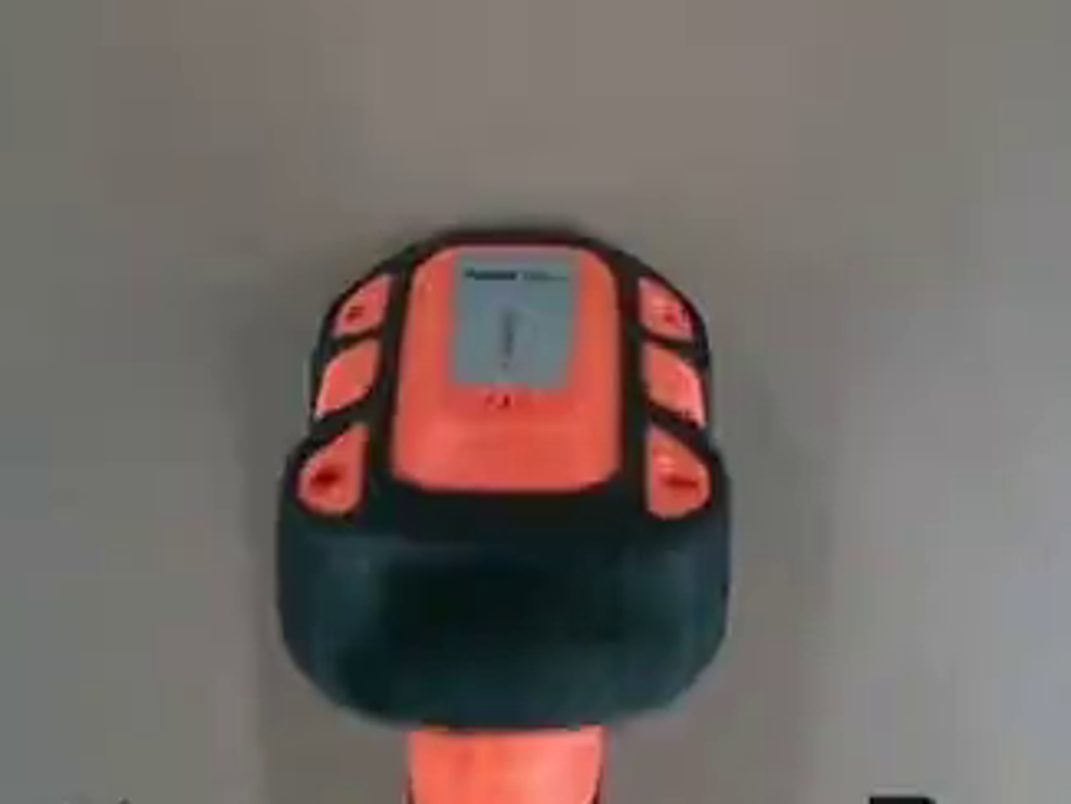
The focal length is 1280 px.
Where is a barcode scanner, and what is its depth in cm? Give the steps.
Position in the image: (502, 492)
Edge pixels: (324, 690), (683, 690)
Size in the image = 683 - 324 = 359 px
Actual size: about 5.1 cm
Depth = focal length * actual size / size in the image = 1280 * 5.1 / 359 = 18.2 cm
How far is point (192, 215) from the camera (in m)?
0.25
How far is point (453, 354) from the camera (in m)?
0.21
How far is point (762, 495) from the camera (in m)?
0.26
